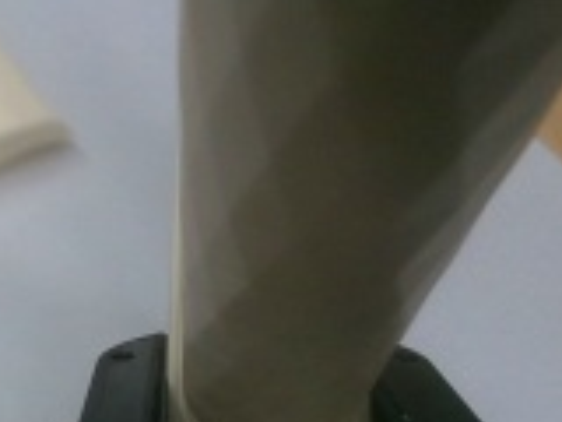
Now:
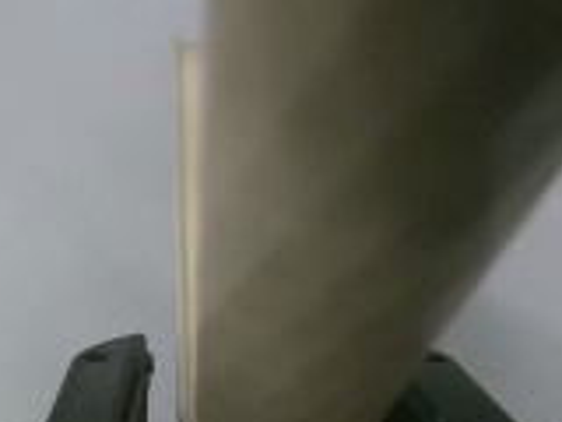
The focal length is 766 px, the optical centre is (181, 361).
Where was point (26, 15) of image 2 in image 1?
hidden
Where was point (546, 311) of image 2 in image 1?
out of view
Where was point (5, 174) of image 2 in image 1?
hidden
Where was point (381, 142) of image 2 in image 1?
on the gripper
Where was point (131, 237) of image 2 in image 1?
out of view
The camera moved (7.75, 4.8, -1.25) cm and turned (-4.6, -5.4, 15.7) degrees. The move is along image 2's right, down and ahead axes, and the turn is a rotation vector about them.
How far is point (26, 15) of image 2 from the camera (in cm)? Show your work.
Same point in image 1: hidden, so can't triangulate
Estimated depth ≈ 26.0 cm
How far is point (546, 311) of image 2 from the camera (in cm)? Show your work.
Same point in image 1: out of view, so can't triangulate
Estimated depth ≈ 20.1 cm
